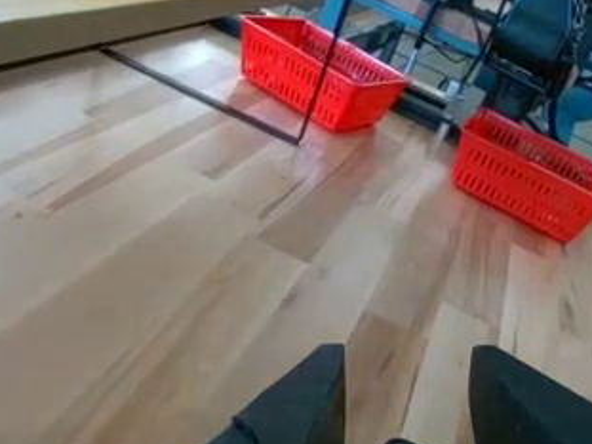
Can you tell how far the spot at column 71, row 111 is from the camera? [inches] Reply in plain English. The depth of the spot at column 71, row 111 is 18.5 in.
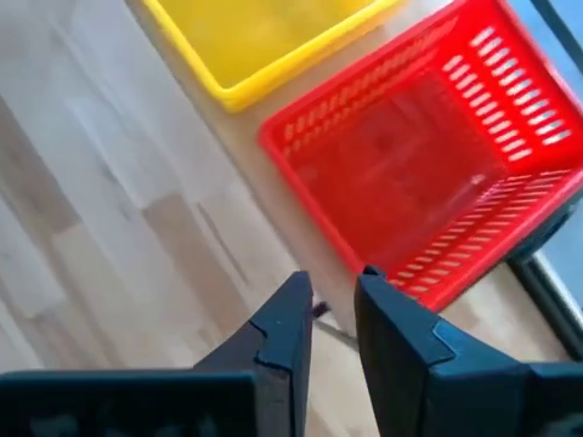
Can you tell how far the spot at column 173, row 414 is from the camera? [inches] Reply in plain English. The depth of the spot at column 173, row 414 is 1.4 in.
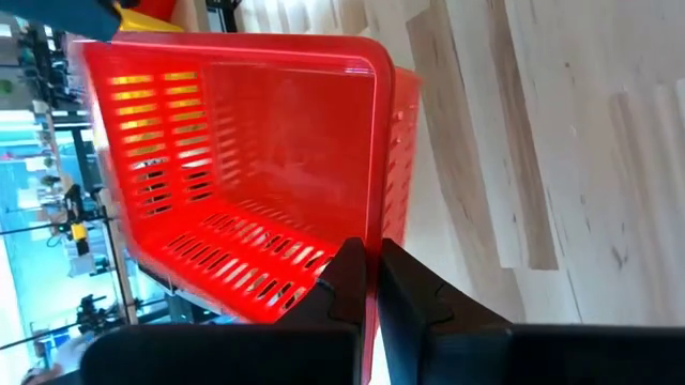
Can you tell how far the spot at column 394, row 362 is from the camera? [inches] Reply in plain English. The depth of the spot at column 394, row 362 is 3.2 in.
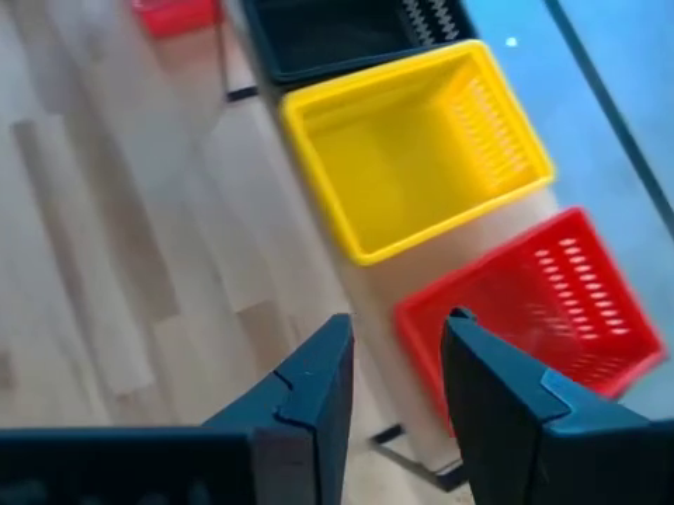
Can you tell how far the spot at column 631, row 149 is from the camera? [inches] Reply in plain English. The depth of the spot at column 631, row 149 is 52.1 in.
